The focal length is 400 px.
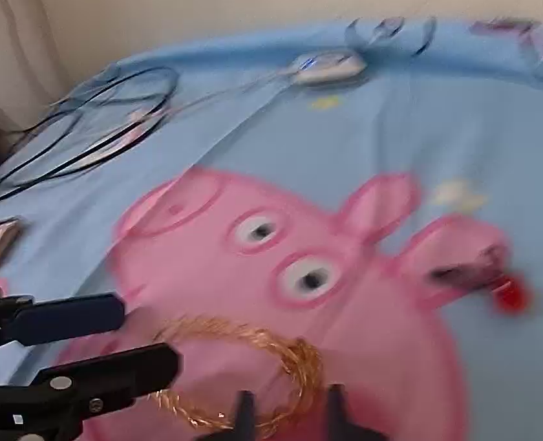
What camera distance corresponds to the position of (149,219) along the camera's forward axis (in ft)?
0.770

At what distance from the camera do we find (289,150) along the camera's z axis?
25.5cm

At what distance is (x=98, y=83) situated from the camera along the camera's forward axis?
563 millimetres

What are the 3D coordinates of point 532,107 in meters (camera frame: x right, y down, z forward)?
(0.193, -0.097, 0.247)

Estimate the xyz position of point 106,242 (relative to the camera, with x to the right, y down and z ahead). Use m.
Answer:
(-0.101, 0.010, 0.230)

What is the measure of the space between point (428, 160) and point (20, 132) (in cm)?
68.4

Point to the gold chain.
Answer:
(302, 368)

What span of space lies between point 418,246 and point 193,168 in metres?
0.163

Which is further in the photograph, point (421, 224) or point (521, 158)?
point (521, 158)

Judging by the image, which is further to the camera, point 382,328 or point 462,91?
point 462,91

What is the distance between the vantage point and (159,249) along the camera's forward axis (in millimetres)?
208

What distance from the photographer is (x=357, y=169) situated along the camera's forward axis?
0.222 m

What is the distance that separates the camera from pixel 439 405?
109 millimetres

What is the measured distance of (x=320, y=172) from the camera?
226 millimetres

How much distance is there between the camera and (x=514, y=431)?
0.307 ft

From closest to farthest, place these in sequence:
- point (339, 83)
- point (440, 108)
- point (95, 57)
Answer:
1. point (440, 108)
2. point (339, 83)
3. point (95, 57)

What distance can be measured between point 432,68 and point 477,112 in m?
0.093

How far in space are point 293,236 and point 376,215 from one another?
0.136ft
